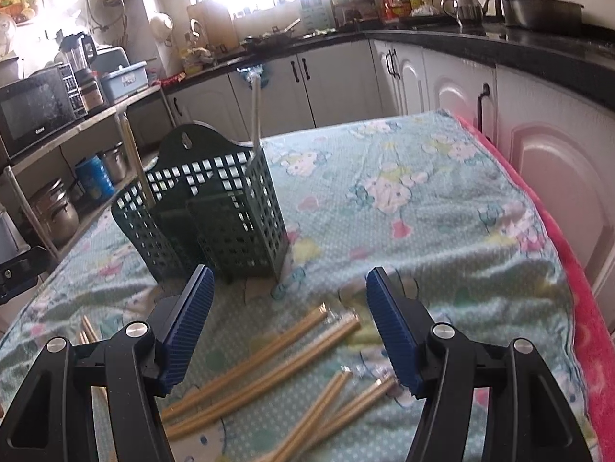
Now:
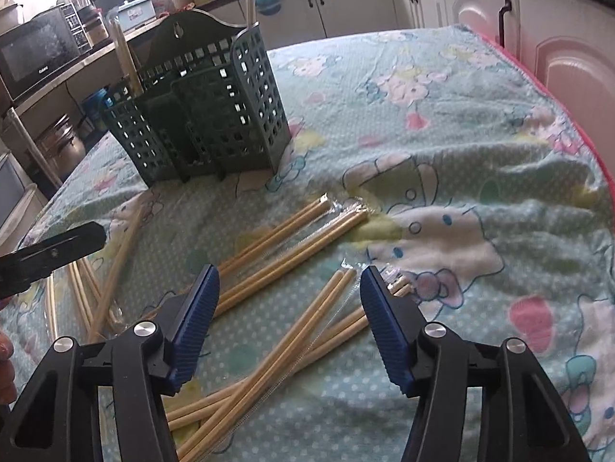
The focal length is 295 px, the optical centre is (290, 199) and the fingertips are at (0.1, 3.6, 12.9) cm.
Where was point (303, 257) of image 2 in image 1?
[308, 359]
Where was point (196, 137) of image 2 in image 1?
[206, 248]
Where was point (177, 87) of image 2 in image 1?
[191, 206]
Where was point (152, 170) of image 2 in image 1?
[161, 268]
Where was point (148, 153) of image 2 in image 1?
[158, 254]
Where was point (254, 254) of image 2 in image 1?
[267, 357]
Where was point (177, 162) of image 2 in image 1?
[187, 265]
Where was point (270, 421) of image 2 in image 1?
out of view
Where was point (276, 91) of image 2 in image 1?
[276, 204]
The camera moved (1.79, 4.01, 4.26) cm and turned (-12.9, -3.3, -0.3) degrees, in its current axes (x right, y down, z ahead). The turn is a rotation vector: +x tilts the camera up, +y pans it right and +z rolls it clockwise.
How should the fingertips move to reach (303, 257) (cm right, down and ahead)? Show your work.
Match in image 1: (308, 359)
Lens distortion: too large to triangulate
Depth by eye ~ 18.5 cm
Right of the camera = (x - centre x) * depth / focal length = (303 - 290) * 18.5 / 295 = 0.8 cm
Down from the camera = (y - centre y) * depth / focal length = (257 - 199) * 18.5 / 295 = 3.6 cm
From the fingertips = (right, down, depth) - fingertips = (0.8, 3.6, 18.5) - (0.1, 3.6, 12.9) = (0.7, 0.0, 5.6) cm
Between the fingers? no
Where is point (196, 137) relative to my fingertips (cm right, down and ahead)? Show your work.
Match in image 1: (206, 248)
Lens distortion: too large to triangulate
Depth by eye ~ 26.1 cm
Right of the camera ~ -8.8 cm
Down from the camera ~ -5.7 cm
From the fingertips = (right, down, depth) - fingertips = (-8.8, -5.7, 26.1) - (0.1, 3.6, 12.9) = (-8.9, -9.3, 13.2) cm
Between the fingers? no
